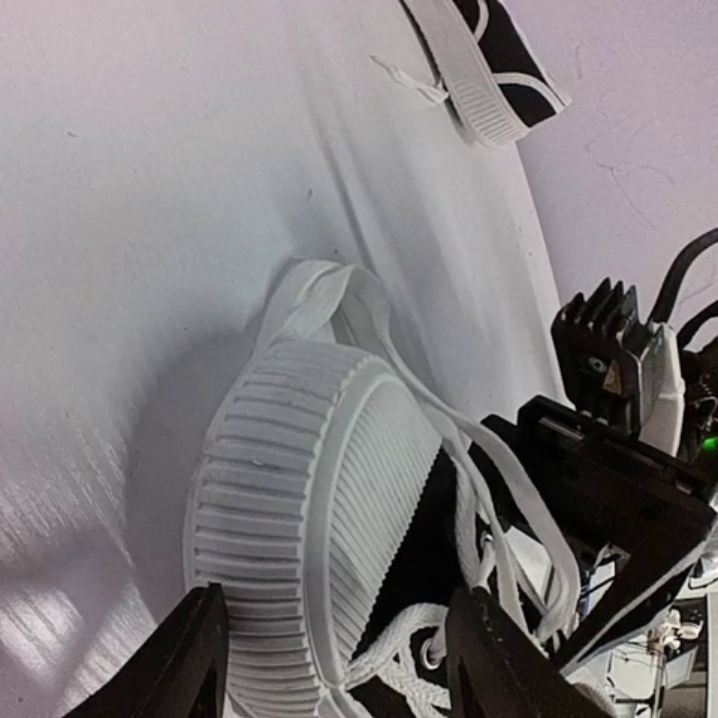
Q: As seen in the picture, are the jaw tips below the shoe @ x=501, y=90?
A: Yep
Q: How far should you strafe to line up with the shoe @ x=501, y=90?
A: Right by 113 mm
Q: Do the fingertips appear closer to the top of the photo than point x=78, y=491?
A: Nope
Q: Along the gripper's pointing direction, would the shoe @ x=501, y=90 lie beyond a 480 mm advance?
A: Nope
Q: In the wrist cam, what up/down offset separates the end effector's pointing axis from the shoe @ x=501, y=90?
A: Up by 117 mm
